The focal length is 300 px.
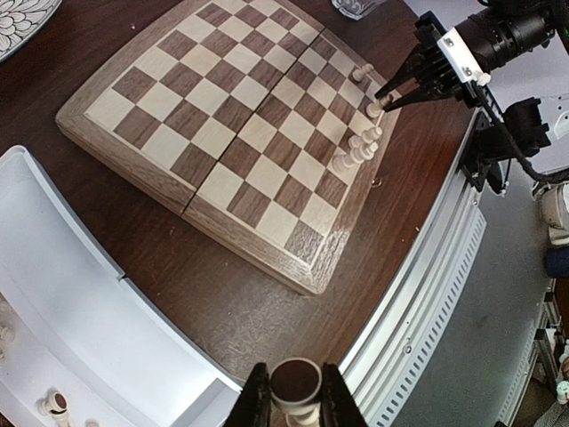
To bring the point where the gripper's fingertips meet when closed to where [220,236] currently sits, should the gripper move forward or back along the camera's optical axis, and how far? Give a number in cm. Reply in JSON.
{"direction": "forward", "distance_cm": 14.1}

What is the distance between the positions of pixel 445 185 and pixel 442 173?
20 mm

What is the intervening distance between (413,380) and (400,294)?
12.2cm

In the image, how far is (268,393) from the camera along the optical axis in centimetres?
7.4

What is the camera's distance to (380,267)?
1.089 ft

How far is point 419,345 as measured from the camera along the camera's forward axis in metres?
0.343

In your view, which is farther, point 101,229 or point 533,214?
point 533,214

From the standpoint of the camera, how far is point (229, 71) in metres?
0.258

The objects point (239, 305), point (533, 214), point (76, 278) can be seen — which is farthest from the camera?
point (533, 214)

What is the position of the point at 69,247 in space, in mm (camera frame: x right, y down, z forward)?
(-180, 21, 196)

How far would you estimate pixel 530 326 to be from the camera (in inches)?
20.29

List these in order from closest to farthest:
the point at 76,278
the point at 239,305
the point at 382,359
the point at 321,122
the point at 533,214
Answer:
the point at 76,278, the point at 239,305, the point at 321,122, the point at 382,359, the point at 533,214

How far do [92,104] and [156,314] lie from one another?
7.00 inches

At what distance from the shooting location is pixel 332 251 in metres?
0.280

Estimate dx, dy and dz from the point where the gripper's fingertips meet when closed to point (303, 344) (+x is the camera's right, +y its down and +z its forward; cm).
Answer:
(0.9, 6.7, 18.4)

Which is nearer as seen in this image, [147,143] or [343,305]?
[147,143]

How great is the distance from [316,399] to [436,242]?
366mm

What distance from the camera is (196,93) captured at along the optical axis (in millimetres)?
241

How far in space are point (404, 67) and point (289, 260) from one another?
0.211 meters

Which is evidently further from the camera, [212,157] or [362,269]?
[362,269]

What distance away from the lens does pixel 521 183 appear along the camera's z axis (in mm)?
565

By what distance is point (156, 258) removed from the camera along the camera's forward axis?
0.761ft

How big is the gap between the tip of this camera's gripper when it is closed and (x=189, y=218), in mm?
169

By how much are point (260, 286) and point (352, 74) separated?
0.264 meters

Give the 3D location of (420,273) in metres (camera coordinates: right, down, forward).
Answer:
(0.166, 0.066, 0.361)

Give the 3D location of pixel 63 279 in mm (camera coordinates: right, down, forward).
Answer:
(-185, 46, 190)

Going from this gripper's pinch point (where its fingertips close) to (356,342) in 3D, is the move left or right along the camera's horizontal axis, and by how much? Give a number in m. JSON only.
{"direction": "right", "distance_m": 0.068}
